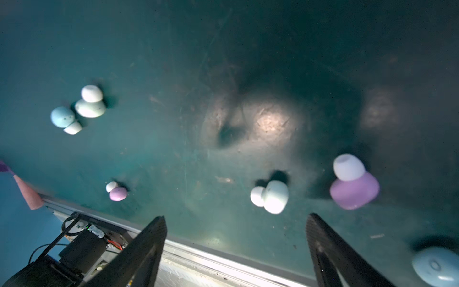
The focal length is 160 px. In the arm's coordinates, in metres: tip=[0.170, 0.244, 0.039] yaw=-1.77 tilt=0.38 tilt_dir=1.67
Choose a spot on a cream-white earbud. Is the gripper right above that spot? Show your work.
Cream-white earbud: at (270, 196)
Going straight down, the gripper lands at: (246, 184)
Error right in the picture ≈ 0.018 m
Error up in the picture ≈ 0.010 m (measured in the arm's xy plane; from this camera angle, the point appears below the landing spot)
Picture right, in the arm's axes = (cos(yaw), sin(yaw)) = (cos(-1.77), sin(-1.77)) = (-0.198, -0.980)
Picture up, in the arm's axes = (-sin(yaw), cos(yaw)) = (0.980, -0.198)
Move = error right * picture right + error up * picture up = 0.018 * (-0.198, -0.980) + 0.010 * (0.980, -0.198) = (0.006, -0.020) m
Goal = tip + move = (0.170, 0.244) + (0.006, -0.020) = (0.176, 0.224) m
Length of the move = sqrt(0.006^2 + (-0.020)^2) = 0.021 m
Lined up (within 0.02 m)? 0.021 >= 0.02, so no
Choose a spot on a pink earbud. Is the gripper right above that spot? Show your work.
Pink earbud: at (352, 186)
Going straight down, the gripper lands at: (246, 184)
Error right in the picture ≈ 0.054 m
Error up in the picture ≈ 0.033 m
Picture right, in the arm's axes = (cos(yaw), sin(yaw)) = (cos(-1.77), sin(-1.77)) = (-0.198, -0.980)
Picture up, in the arm's axes = (-sin(yaw), cos(yaw)) = (0.980, -0.198)
Move = error right * picture right + error up * picture up = 0.054 * (-0.198, -0.980) + 0.033 * (0.980, -0.198) = (0.022, -0.059) m
Goal = tip + move = (0.170, 0.244) + (0.022, -0.059) = (0.192, 0.185) m
Length of the move = sqrt(0.022^2 + (-0.059)^2) = 0.063 m
Lined up (within 0.02 m)? 0.063 >= 0.02, so no
